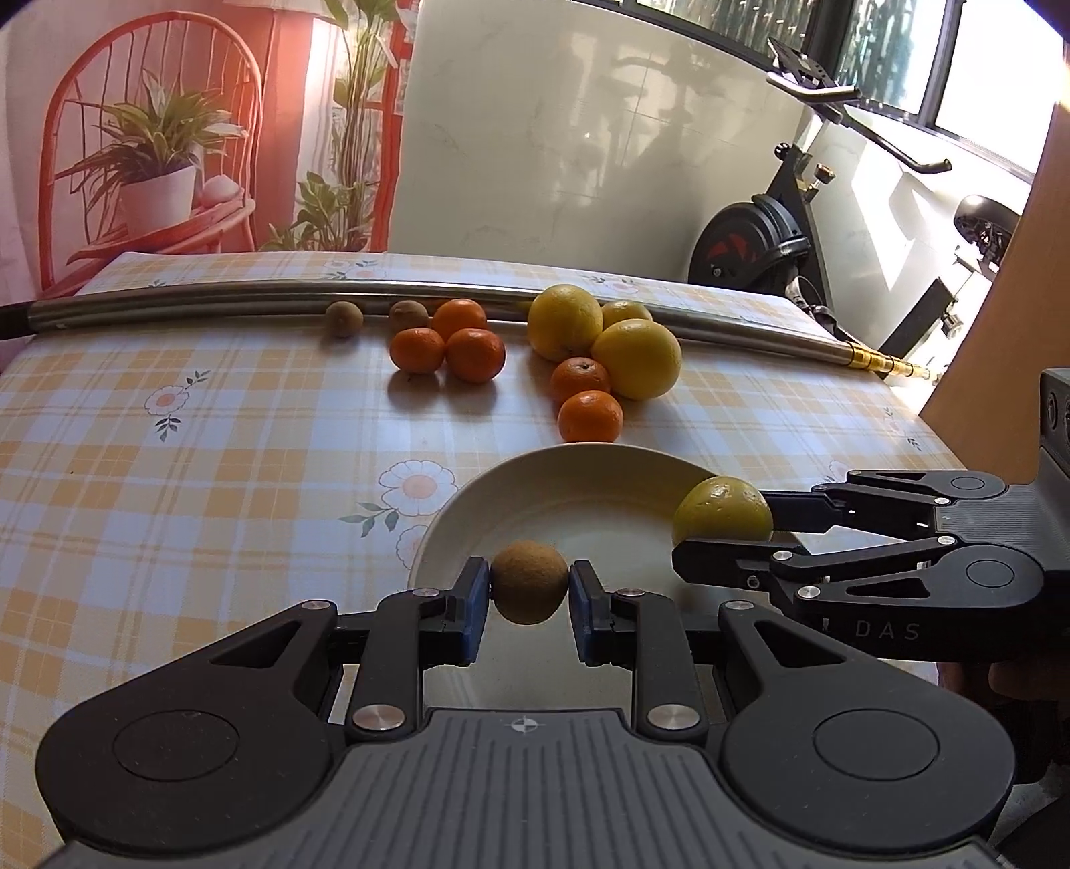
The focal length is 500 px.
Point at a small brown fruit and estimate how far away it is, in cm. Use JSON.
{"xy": [529, 574], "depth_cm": 14.4}
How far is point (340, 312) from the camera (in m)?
0.32
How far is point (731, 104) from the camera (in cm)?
121.3
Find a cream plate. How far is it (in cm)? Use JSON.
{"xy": [600, 502], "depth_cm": 25.2}
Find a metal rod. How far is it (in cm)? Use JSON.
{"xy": [235, 297], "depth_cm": 32.0}
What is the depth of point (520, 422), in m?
0.30
